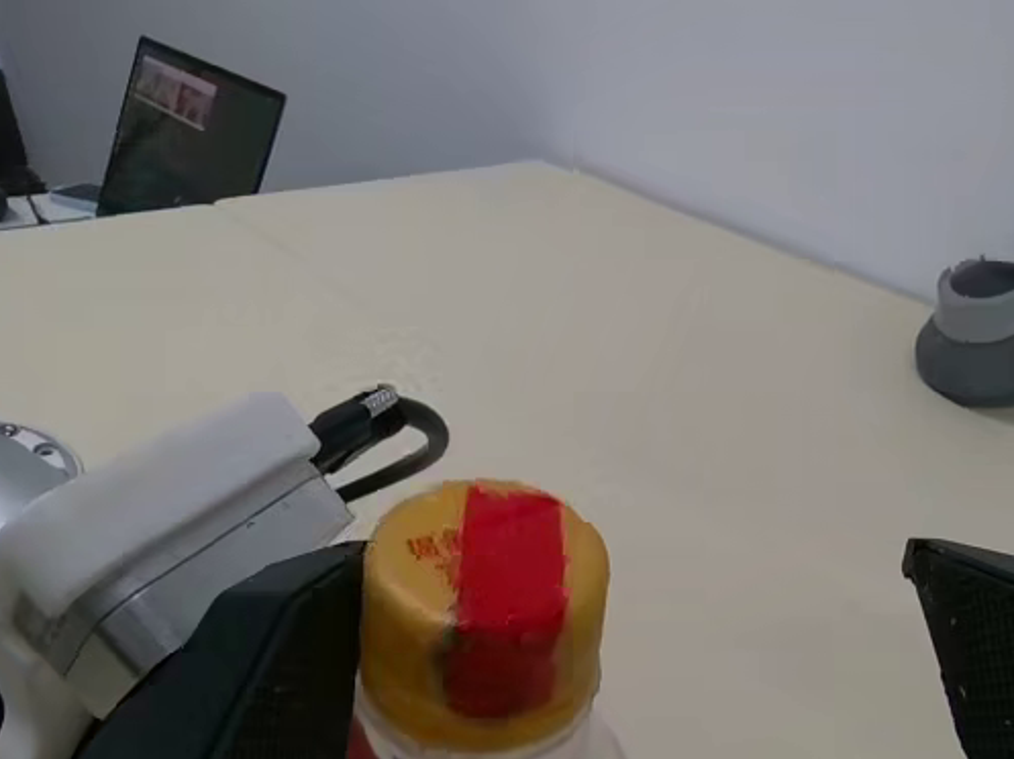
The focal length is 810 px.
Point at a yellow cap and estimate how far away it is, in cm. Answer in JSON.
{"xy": [484, 572], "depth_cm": 9.1}
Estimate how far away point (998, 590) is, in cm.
8.3
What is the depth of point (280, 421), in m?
0.13
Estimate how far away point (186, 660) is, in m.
0.07
